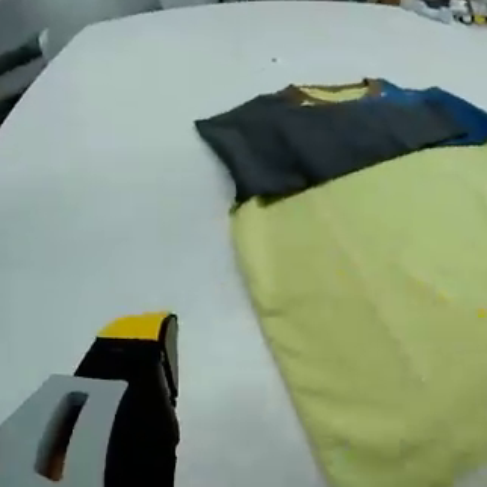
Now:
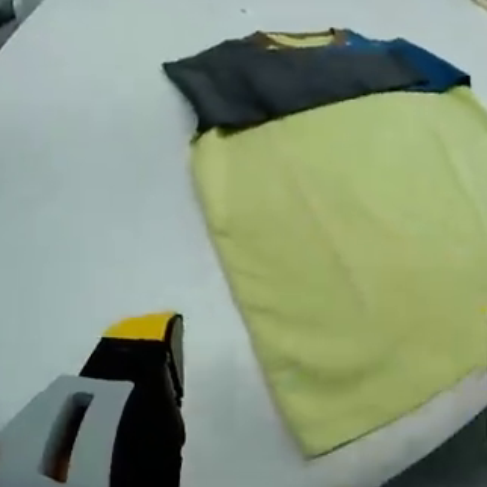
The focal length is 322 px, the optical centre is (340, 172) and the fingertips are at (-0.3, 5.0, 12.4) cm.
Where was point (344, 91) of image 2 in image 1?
[383, 150]
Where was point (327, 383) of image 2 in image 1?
[377, 457]
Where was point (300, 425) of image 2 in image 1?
out of view
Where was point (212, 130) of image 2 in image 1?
[252, 200]
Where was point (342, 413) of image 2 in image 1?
[391, 483]
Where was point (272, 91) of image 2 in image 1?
[311, 153]
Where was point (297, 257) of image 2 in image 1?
[347, 335]
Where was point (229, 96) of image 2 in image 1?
[266, 159]
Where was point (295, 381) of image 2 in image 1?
[346, 460]
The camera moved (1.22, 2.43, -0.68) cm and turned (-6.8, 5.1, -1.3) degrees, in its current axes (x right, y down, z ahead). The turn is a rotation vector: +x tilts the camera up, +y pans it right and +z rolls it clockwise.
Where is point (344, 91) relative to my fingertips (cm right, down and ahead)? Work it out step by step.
Match in image 1: (383, 150)
Lens distortion: too large to triangulate
Depth ≈ 33.2 cm
Right of the camera = (x - centre x) × depth / focal length = (344 - 340) × 33.2 / 322 = 0.4 cm
Down from the camera = (y - centre y) × depth / focal length = (91 - 172) × 33.2 / 322 = -8.4 cm
Offset = (right, down, depth) - fingertips = (0.4, -8.4, 33.2) - (-0.3, 5.0, 12.4) = (0.7, -13.4, 20.8) cm
Between the fingers? no
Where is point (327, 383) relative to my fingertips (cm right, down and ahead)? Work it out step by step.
Match in image 1: (377, 457)
Lens distortion: too large to triangulate
Depth ≈ 14.5 cm
Right of the camera ≈ -0.7 cm
Down from the camera ≈ 11.3 cm
Offset = (right, down, depth) - fingertips = (-0.7, 11.3, 14.5) - (-0.3, 5.0, 12.4) = (-0.4, 6.3, 2.1) cm
Between the fingers? no
